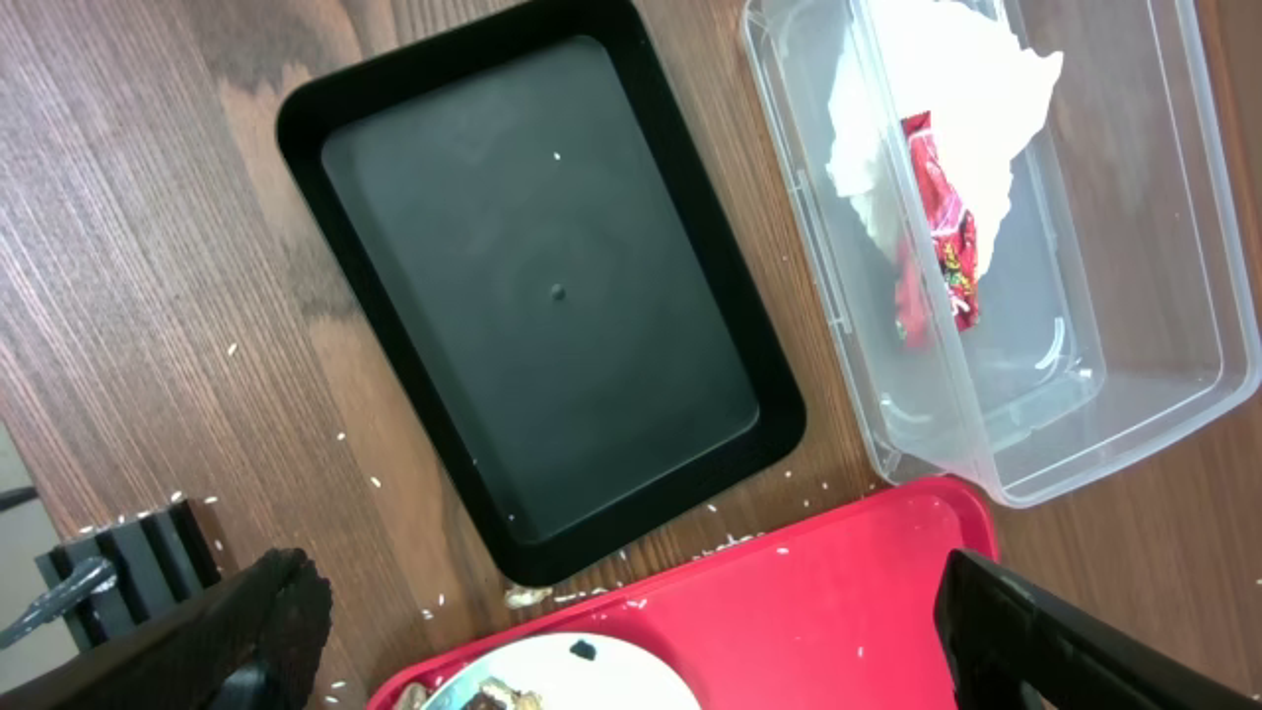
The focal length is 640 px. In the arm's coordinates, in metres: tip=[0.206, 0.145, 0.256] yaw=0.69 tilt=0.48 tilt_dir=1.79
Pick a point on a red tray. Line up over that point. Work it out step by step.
Red tray: at (785, 622)
Spot straight below the gripper: (519, 399)
Offset right in the image ≈ 0.166 m
Offset up in the image ≈ -0.142 m
Image right, in the arm's axes = (cos(yaw), sin(yaw)) = (cos(0.69), sin(0.69)) = (0.771, 0.637)
Image up, in the arm's axes = (-sin(yaw), cos(yaw)) = (-0.637, 0.771)
Move = offset right × image right + offset up × image up = 0.166 × (0.771, 0.637) + (-0.142) × (-0.637, 0.771) = (0.218, -0.004) m
Goal = tip + move = (0.206, 0.145) + (0.218, -0.004) = (0.424, 0.141) m
Length of the move = √(0.218² + (-0.004)²) = 0.218 m
Already lined up (within 0.02 m)? 0.218 ≥ 0.02, so no
